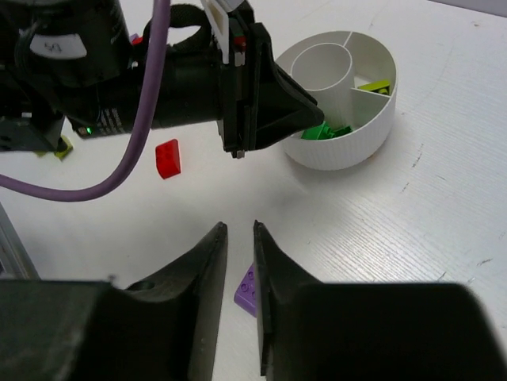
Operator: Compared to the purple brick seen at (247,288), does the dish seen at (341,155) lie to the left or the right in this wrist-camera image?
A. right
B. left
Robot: A
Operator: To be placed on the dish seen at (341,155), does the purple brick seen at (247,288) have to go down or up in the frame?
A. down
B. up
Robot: B
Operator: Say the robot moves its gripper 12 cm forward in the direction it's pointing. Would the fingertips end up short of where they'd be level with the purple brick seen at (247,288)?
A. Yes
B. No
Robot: B
